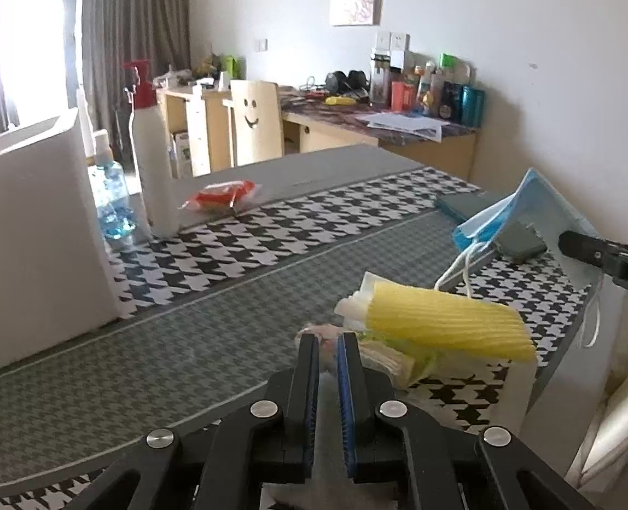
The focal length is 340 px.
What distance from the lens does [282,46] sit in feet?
5.932

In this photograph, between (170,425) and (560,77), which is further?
(560,77)

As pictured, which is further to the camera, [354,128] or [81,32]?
[81,32]

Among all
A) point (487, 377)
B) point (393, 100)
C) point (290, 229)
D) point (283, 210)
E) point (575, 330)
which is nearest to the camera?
point (487, 377)

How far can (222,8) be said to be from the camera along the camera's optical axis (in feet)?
7.295

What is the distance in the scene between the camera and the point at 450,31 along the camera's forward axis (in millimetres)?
1004

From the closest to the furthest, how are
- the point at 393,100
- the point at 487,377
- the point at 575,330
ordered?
the point at 487,377 < the point at 575,330 < the point at 393,100

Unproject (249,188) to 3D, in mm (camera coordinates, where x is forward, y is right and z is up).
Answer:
(424, -83, 85)

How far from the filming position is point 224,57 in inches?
93.29

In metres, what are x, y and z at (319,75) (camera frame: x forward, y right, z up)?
(1.658, 0.021, 0.981)

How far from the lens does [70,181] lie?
17.7 centimetres

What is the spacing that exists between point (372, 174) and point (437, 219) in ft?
0.545

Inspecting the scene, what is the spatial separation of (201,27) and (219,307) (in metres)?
3.430

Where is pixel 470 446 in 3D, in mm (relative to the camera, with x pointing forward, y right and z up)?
(63, 36, -45)

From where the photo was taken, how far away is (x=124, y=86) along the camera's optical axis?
2790 millimetres

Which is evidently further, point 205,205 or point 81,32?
point 81,32

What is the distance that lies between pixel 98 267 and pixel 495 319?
0.936 ft

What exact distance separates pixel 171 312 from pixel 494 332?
0.244 metres

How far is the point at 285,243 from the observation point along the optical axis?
355mm

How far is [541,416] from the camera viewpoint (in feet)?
0.575

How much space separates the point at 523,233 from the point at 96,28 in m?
3.855

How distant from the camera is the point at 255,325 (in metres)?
0.254

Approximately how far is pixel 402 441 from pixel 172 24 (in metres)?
3.981
